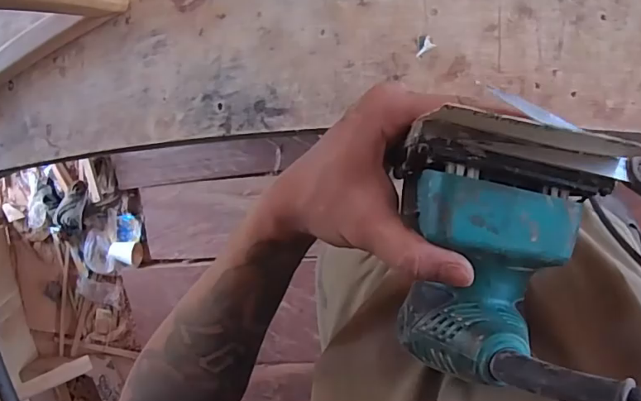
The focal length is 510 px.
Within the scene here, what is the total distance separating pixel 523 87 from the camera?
0.528 m

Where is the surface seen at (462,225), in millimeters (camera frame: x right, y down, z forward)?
(67, 11, 233)

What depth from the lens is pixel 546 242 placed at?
234 mm

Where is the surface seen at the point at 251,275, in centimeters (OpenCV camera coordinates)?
(-4.4, 4.6, 31.7)

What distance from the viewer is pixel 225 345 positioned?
0.328m

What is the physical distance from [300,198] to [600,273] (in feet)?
0.637

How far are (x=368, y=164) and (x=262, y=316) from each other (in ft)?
0.465

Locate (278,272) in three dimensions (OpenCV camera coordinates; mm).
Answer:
(-28, 46, 328)

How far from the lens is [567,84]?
517 millimetres

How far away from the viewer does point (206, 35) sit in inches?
22.37

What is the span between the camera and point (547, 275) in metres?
0.308

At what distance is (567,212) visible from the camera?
234 mm

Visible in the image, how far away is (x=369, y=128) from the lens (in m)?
0.262

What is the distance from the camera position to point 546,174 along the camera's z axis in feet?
0.763
